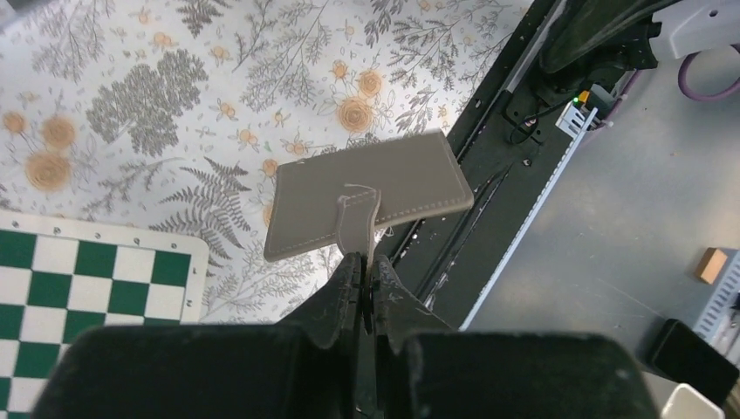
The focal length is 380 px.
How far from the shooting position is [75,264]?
38.9 centimetres

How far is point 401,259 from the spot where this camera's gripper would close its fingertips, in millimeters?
323

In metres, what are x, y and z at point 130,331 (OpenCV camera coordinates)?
(-0.022, 0.011, 0.033)

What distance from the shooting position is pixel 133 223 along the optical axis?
400mm

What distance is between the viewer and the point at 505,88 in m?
0.48

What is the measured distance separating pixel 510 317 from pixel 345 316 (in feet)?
1.55

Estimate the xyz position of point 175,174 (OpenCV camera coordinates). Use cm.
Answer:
(-21.3, -4.3, 40.6)

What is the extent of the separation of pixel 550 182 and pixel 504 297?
0.17 m

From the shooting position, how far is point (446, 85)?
1.533 feet

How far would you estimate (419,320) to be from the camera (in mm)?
83

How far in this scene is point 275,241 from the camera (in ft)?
0.61

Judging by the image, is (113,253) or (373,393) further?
(373,393)

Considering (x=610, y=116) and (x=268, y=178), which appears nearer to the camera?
(x=268, y=178)

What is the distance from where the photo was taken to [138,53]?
392mm

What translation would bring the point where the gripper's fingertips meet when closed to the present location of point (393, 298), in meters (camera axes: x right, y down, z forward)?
(0.008, 0.003, -0.054)

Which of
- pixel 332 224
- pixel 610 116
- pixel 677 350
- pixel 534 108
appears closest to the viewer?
pixel 332 224

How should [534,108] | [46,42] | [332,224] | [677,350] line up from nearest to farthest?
[332,224], [46,42], [534,108], [677,350]

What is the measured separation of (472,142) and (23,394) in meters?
0.57

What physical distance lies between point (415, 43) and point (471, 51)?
0.07 meters

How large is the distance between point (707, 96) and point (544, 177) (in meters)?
0.29

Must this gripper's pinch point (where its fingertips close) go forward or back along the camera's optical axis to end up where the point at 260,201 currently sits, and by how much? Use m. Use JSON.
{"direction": "forward", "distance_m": 0.278}

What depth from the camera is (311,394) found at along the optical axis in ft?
0.15

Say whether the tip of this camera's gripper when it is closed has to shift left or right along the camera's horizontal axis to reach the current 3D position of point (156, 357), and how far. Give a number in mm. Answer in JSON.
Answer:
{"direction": "left", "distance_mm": 16}

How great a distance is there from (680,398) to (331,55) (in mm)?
642

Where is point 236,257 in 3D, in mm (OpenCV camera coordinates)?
(-153, 49, 425)

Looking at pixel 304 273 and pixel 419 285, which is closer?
pixel 304 273

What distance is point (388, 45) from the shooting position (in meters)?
0.45
